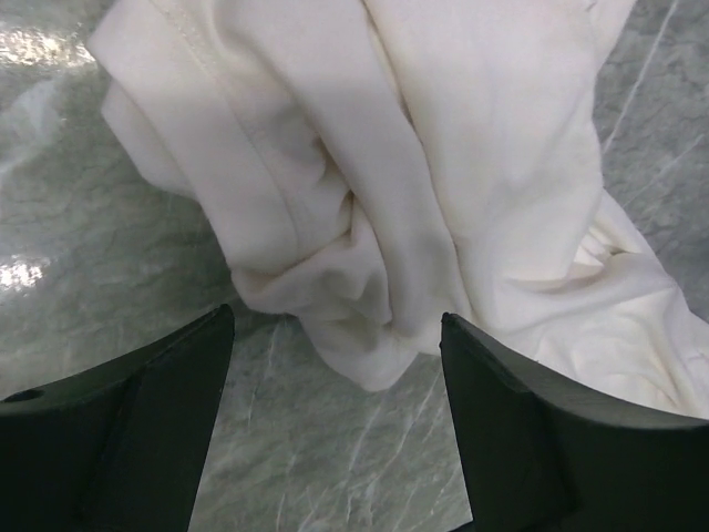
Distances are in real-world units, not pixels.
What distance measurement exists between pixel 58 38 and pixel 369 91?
0.316ft

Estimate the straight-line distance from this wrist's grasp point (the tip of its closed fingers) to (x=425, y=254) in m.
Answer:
0.038

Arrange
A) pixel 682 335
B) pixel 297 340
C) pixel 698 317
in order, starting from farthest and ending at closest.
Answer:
pixel 698 317
pixel 682 335
pixel 297 340

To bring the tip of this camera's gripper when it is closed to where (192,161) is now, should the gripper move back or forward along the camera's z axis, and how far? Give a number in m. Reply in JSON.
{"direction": "back", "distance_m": 0.026}

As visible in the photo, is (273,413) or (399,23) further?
(273,413)

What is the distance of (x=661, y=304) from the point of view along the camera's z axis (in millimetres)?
283

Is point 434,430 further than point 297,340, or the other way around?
point 434,430

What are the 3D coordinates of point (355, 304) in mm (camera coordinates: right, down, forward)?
(1, 12, 147)

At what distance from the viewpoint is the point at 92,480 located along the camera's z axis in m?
0.071

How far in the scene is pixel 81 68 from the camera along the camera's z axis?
0.441 feet

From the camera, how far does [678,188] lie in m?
0.292

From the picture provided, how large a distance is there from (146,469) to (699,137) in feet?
1.180

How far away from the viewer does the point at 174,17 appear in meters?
0.115

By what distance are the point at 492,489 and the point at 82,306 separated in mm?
146

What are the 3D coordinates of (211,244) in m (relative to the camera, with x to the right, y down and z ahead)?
(-0.055, -0.009, 0.168)

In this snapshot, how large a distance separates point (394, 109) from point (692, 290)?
0.344 m

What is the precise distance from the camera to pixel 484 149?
0.144 m

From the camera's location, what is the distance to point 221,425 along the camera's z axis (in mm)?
194

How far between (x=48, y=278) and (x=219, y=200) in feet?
0.240

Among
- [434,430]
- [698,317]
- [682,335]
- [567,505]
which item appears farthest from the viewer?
[698,317]

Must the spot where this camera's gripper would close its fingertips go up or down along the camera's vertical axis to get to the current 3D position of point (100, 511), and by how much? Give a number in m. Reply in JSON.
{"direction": "down", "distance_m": 0.025}

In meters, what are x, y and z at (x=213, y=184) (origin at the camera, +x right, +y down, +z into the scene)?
(-0.041, -0.024, 0.126)

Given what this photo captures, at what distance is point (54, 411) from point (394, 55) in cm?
11.7

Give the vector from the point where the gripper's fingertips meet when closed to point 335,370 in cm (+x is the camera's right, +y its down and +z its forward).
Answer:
(-0.3, 3.2, 6.3)

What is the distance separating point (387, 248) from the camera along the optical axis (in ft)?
0.455

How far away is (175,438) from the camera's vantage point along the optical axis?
10.3 centimetres
